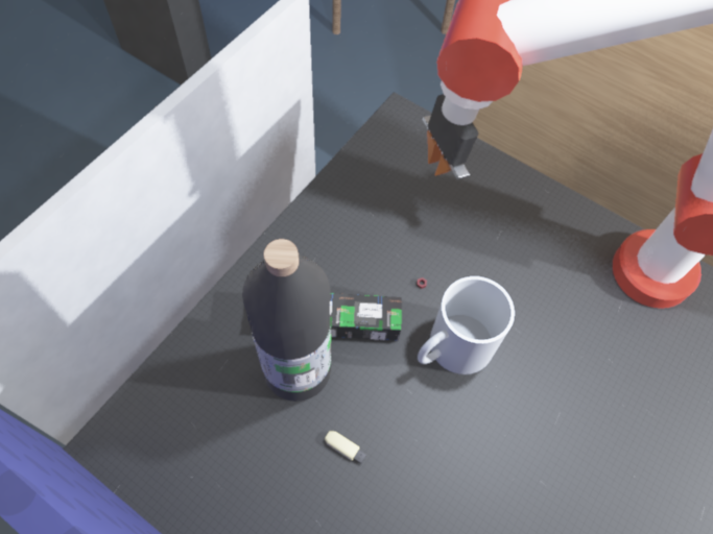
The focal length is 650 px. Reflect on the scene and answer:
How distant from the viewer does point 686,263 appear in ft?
2.769

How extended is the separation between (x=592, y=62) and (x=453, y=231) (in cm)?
46.6

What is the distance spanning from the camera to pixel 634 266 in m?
0.906

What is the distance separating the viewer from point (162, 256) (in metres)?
1.121

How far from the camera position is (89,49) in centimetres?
216.7

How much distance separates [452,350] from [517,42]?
1.216 ft

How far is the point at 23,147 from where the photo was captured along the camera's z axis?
1968 millimetres

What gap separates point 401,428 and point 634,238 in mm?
431

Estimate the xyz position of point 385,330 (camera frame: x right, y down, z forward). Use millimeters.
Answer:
(38, 82, 850)

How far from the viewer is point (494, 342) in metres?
0.770

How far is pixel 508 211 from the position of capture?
985 mm

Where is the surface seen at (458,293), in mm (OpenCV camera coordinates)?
(131, 34, 831)

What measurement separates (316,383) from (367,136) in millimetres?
434

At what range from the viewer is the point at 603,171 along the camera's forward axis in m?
1.342

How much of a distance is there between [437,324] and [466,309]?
0.270ft

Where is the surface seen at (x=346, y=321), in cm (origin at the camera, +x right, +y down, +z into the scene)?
(-1.4, 7.2, 84.9)

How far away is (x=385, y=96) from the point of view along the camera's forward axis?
6.926 feet
